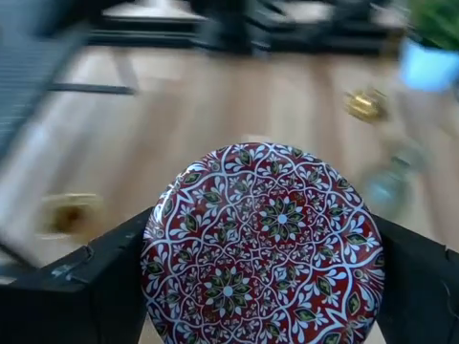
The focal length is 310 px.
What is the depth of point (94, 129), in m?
0.46
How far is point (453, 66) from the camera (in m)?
0.41
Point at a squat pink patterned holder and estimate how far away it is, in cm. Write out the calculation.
Location: (262, 257)
Edges: (145, 244), (379, 242)
Size in pixels = √((379 − 145)² + (244 − 242)²) = 234 px
Real size ≈ 5.6 cm
Distance = focal length × real size ÷ size in pixels = 310 × 5.6 ÷ 234 = 7.4 cm
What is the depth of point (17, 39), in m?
0.37
